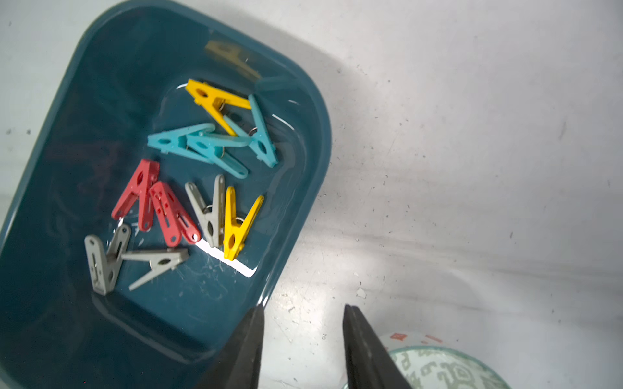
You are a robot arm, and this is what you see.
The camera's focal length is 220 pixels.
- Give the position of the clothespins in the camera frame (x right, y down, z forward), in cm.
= (-11.1, 1.2, 17.9)
